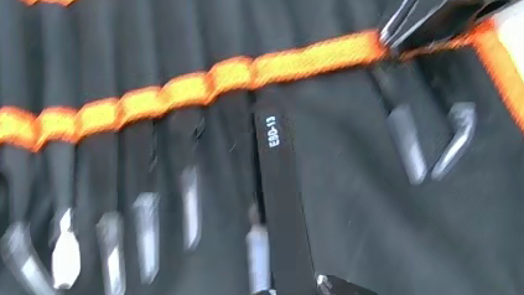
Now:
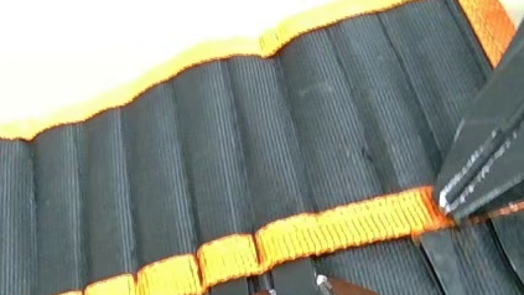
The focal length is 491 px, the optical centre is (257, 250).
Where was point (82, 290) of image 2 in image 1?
[117, 97]
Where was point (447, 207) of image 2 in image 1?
[388, 39]
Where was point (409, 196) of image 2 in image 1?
[363, 36]
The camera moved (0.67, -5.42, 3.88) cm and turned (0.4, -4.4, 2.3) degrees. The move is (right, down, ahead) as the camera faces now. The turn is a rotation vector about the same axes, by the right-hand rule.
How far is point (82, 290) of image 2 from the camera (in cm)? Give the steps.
In image 1: (117, 97)
Lens distortion: small
Without the rotation = (117, 97) rotated by (-0.4, 4.4, -2.3) degrees = (151, 108)
Shift in y = 108 − 290 = -182 px
Pixels from centre = 108 − 250 = -142 px
Depth = (focal length × move down − pixels from centre × move ahead) / shift = (491 × (-5.42) − (-142) × 3.88) / (-182) = (-2661.22 − (-550.96)) / (-182) = -2110.26 / (-182) = 11.6 cm
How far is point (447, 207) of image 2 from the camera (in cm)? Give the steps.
In image 1: (388, 39)
Lens distortion: small
Without the rotation = (388, 39) rotated by (-0.4, 4.4, -2.3) degrees = (420, 32)
Shift in y = 32 − 207 = -175 px
Pixels from centre = 32 − 250 = -218 px
Depth = (focal length × move down − pixels from centre × move ahead) / shift = (491 × (-5.42) − (-218) × 3.88) / (-175) = (-2661.22 − (-845.84)) / (-175) = -1815.38 / (-175) = 10.4 cm
